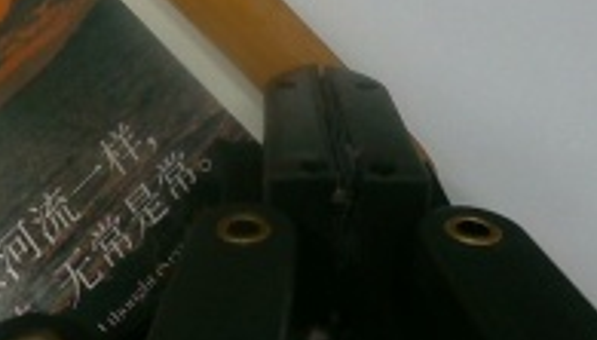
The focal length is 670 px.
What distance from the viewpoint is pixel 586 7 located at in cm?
18.2

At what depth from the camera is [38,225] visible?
9.7 cm

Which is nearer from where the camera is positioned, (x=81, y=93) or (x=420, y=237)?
(x=420, y=237)

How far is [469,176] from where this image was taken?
156 millimetres

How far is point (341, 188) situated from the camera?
0.079 meters

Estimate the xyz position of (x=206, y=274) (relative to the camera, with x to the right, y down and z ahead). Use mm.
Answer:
(-9, 10, 66)

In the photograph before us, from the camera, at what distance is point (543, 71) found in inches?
6.73

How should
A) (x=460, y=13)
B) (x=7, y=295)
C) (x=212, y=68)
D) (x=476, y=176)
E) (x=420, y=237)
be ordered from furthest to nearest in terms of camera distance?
(x=460, y=13) → (x=476, y=176) → (x=212, y=68) → (x=7, y=295) → (x=420, y=237)

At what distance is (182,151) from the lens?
0.106 metres

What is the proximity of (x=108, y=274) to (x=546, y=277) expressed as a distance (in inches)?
2.31

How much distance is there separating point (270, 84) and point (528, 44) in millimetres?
96

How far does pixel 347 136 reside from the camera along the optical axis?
3.43 inches

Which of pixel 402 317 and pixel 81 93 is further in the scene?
pixel 81 93

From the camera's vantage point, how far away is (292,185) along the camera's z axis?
78 mm

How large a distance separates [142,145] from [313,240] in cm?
4.0

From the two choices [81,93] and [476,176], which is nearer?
[81,93]

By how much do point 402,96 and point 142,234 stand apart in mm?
86

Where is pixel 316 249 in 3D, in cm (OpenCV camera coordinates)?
(0.2, 0.9, 8.0)

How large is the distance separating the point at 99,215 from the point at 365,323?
43 mm

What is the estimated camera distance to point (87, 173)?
4.02 inches

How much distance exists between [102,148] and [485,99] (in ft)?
0.325

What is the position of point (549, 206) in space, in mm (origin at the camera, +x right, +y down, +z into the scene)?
(56, 8, 155)

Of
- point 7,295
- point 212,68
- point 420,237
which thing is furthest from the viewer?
point 212,68
